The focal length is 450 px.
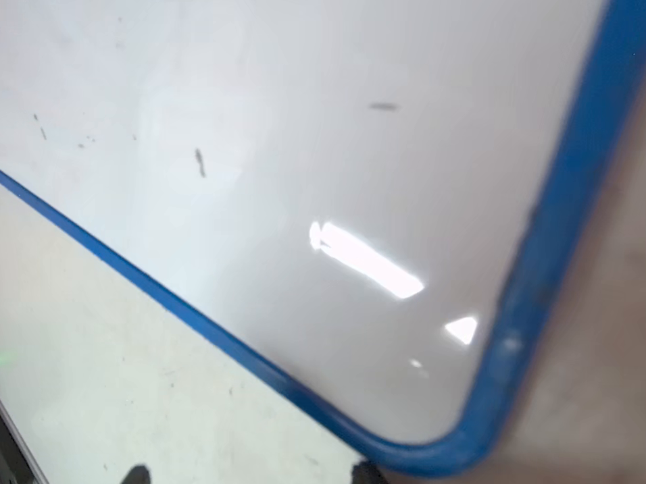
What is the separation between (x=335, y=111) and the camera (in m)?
0.081

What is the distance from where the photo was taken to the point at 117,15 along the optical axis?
10.8 cm

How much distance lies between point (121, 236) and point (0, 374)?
21.6 cm

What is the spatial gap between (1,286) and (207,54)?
0.208 m

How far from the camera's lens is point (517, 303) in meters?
0.076

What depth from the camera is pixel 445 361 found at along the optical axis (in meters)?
0.086

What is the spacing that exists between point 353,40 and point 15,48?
0.136m

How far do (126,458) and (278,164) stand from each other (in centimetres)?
15.4

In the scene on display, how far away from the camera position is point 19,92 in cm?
15.1

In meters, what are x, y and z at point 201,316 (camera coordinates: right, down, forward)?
(-0.035, 0.019, 0.123)

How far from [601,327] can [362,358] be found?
0.042 metres

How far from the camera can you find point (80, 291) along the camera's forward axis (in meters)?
0.166

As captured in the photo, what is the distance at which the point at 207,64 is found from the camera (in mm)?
95

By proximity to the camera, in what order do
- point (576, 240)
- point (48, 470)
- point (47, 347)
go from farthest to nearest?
point (48, 470) → point (47, 347) → point (576, 240)

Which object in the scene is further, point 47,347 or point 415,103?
point 47,347

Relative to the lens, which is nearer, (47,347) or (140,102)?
(140,102)

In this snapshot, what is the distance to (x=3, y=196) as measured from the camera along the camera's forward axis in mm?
187

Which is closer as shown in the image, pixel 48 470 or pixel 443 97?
pixel 443 97

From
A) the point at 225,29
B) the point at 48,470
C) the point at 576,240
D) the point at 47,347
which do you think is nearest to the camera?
the point at 576,240

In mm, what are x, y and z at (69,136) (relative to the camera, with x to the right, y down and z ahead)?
(-83, -32, 137)

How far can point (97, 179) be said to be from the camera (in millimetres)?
134

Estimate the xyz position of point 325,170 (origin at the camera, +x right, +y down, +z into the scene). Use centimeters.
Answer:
(0.0, -1.3, 8.6)

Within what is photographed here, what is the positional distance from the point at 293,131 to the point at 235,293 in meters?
0.044
